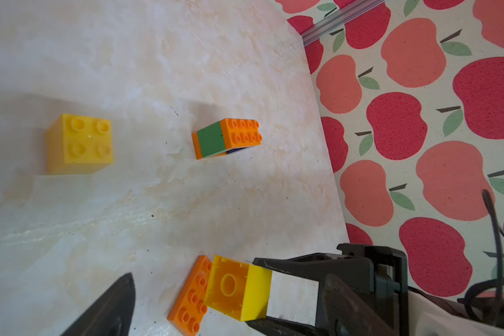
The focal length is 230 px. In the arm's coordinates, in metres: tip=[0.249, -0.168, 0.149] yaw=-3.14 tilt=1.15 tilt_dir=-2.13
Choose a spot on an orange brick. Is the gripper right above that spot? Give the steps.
Orange brick: at (185, 317)
Going straight down, the gripper lands at: (89, 274)
Offset right in the picture ≈ 0.088 m
Offset up in the picture ≈ -0.036 m
Picture right, in the arm's axes = (cos(yaw), sin(yaw)) = (cos(-3.14), sin(-3.14)) = (-1.000, -0.002)
Picture up, in the arm's axes = (-sin(yaw), cos(yaw)) = (0.002, -1.000)
Move = offset right * picture right + offset up * picture up = 0.088 * (-1.000, -0.002) + (-0.036) * (0.002, -1.000) = (-0.088, 0.036) m
Goal = tip + move = (0.249, -0.168) + (-0.088, 0.036) = (0.161, -0.132) m
Distance to move = sqrt((-0.088)^2 + 0.036^2) = 0.095 m
Lined up (within 0.02 m)? 0.095 >= 0.02, so no
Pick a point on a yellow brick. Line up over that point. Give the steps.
Yellow brick: at (78, 135)
Going straight down, the gripper lands at: (89, 274)
Offset right in the picture ≈ -0.040 m
Offset up in the picture ≈ 0.081 m
Picture right, in the arm's axes = (cos(yaw), sin(yaw)) = (cos(-3.14), sin(-3.14)) = (-1.000, -0.002)
Picture up, in the arm's axes = (-sin(yaw), cos(yaw)) = (0.002, -1.000)
Move = offset right * picture right + offset up * picture up = -0.040 * (-1.000, -0.002) + 0.081 * (0.002, -1.000) = (0.040, -0.081) m
Goal = tip + move = (0.249, -0.168) + (0.040, -0.081) = (0.289, -0.249) m
Distance to move = sqrt(0.040^2 + (-0.081)^2) = 0.090 m
Lined up to begin with (within 0.02 m)? 0.090 >= 0.02, so no
